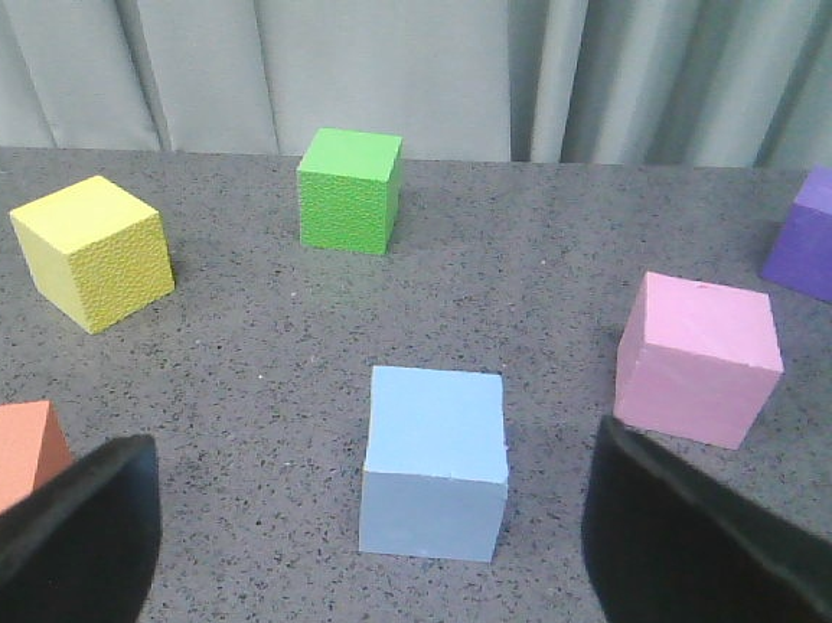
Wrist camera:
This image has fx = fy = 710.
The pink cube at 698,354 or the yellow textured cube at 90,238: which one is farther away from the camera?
yellow textured cube

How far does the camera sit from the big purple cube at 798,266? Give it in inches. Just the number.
18.2

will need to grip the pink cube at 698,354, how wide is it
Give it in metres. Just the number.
0.080

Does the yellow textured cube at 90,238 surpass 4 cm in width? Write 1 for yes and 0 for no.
1

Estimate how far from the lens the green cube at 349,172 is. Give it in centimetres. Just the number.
45.9

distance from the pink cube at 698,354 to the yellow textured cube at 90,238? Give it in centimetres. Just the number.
32.4

